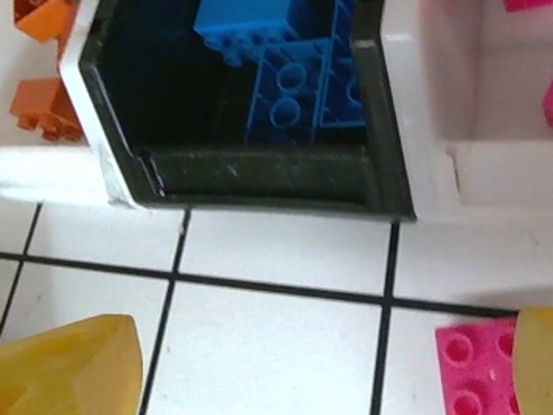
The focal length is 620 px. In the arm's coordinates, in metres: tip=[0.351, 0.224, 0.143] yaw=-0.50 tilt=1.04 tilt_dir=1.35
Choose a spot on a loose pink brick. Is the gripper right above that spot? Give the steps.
Loose pink brick: at (479, 376)
Where the gripper would land: (483, 397)
Error right in the image: about -0.001 m
Error up in the image: about 0.006 m
Image right, in the arm's axes = (cos(yaw), sin(yaw)) = (cos(-0.50), sin(-0.50)) = (0.878, -0.479)
Image up, in the arm's axes = (-sin(yaw), cos(yaw)) = (0.479, 0.878)
Move = error right * image right + error up * image up = -0.001 * (0.878, -0.479) + 0.006 * (0.479, 0.878) = (0.002, 0.006) m
New position = tip + move = (0.351, 0.224) + (0.002, 0.006) = (0.353, 0.230) m
Distance to move = sqrt(0.002^2 + 0.006^2) = 0.006 m
Lined up (within 0.02 m)? 0.006 < 0.02, so yes
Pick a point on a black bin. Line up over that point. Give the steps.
Black bin: at (280, 190)
Where the gripper would land: (483, 397)
Error right in the image: about -0.059 m
Error up in the image: about 0.071 m
Image right, in the arm's axes = (cos(yaw), sin(yaw)) = (cos(-0.50), sin(-0.50)) = (0.878, -0.479)
Image up, in the arm's axes = (-sin(yaw), cos(yaw)) = (0.479, 0.878)
Move = error right * image right + error up * image up = -0.059 * (0.878, -0.479) + 0.071 * (0.479, 0.878) = (-0.018, 0.091) m
New position = tip + move = (0.351, 0.224) + (-0.018, 0.091) = (0.333, 0.315) m
Distance to move = sqrt((-0.018)^2 + 0.091^2) = 0.093 m
Already lined up (within 0.02 m)? 0.093 >= 0.02, so no
